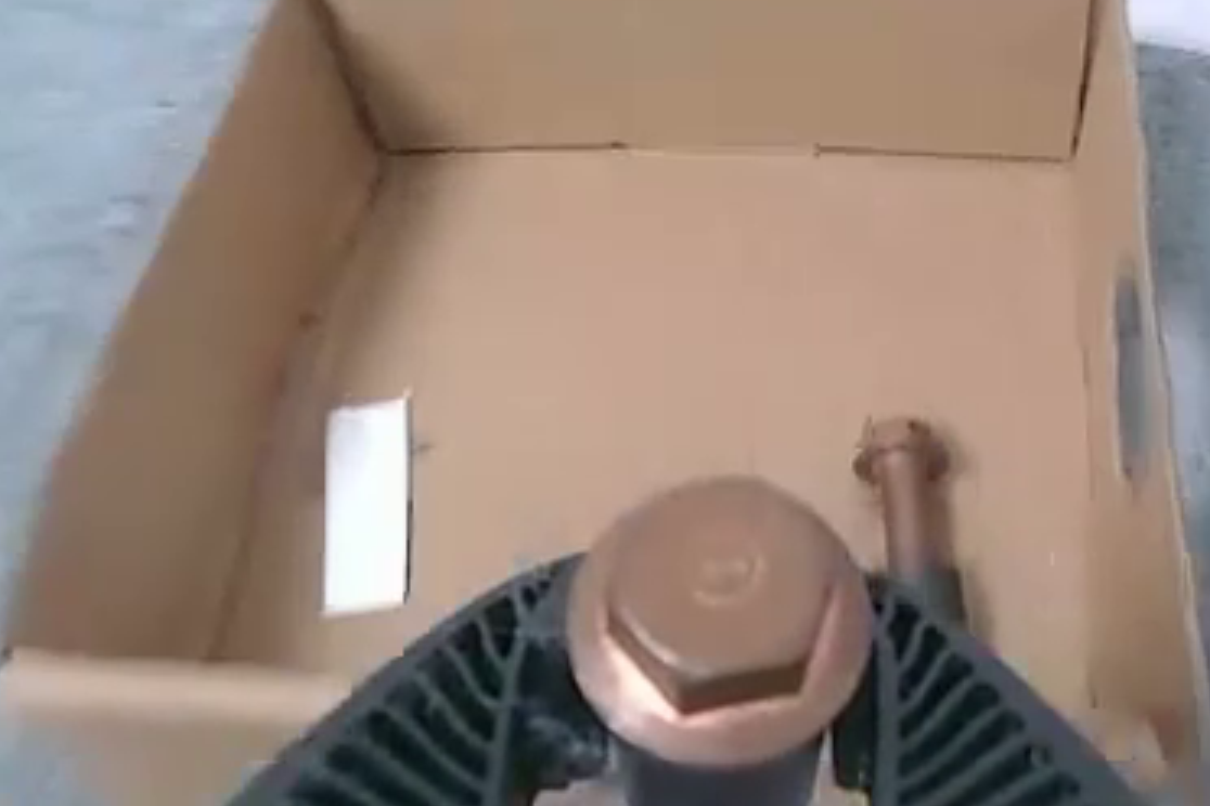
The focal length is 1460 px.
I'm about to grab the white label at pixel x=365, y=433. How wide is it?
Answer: 0.018 m.
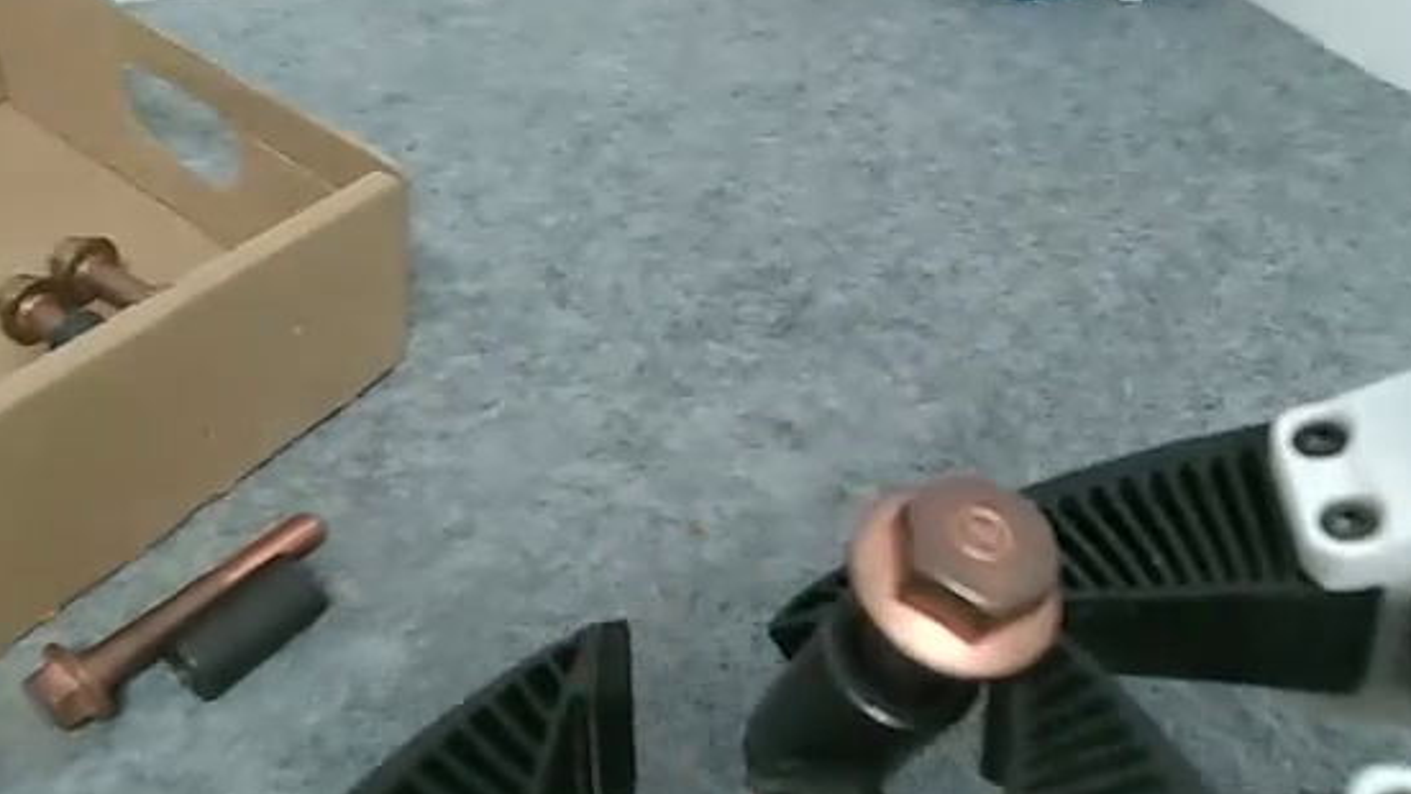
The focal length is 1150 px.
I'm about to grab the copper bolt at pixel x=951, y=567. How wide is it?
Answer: 0.019 m.
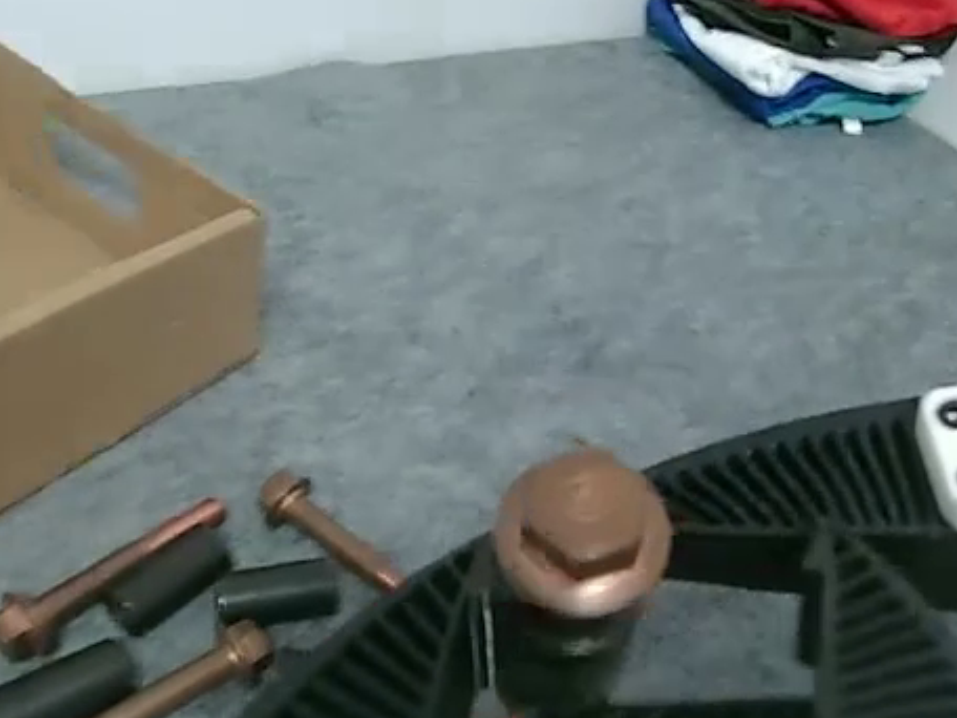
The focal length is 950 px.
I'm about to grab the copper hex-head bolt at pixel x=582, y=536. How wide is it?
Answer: 0.022 m.
